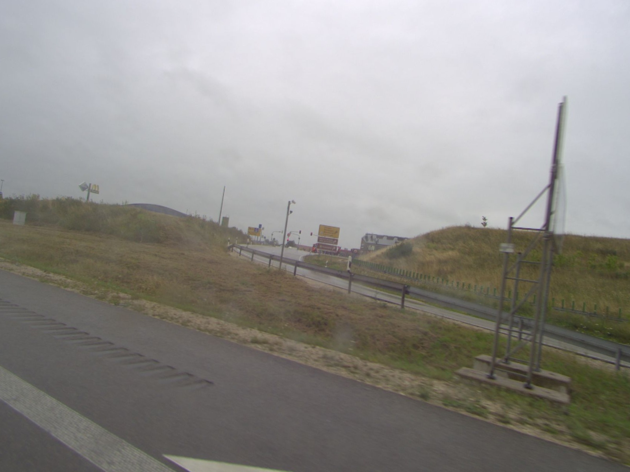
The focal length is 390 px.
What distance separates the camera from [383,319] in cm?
948

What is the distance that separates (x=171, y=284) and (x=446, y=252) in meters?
57.7

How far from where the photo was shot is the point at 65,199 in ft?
167

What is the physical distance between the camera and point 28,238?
18.8 meters

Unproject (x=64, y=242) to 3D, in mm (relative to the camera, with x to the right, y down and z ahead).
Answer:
(-11628, 312, 17893)

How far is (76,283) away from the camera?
30.7 feet

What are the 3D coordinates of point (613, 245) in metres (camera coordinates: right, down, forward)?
(45.54, 1.37, 59.87)

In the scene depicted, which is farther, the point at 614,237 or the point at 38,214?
the point at 614,237

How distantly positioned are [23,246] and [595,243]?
71.6 meters

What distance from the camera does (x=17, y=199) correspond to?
53.5 metres

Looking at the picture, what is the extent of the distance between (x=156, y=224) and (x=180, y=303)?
967 inches

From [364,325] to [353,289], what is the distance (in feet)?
27.4

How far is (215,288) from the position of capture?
12.1m

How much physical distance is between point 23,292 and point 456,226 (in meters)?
75.4

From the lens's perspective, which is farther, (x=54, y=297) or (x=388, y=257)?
(x=388, y=257)

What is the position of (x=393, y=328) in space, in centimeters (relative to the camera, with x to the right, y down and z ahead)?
(182, 207, 899)

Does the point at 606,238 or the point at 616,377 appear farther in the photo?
the point at 606,238

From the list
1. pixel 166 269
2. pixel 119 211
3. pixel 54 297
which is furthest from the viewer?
pixel 119 211

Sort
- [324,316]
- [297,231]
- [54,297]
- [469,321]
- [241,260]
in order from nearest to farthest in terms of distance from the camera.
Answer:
[54,297], [324,316], [469,321], [241,260], [297,231]

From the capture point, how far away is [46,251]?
16.3 metres

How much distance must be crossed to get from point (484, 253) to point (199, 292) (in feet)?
192

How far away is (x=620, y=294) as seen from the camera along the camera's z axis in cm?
3932

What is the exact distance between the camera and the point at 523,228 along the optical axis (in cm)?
594
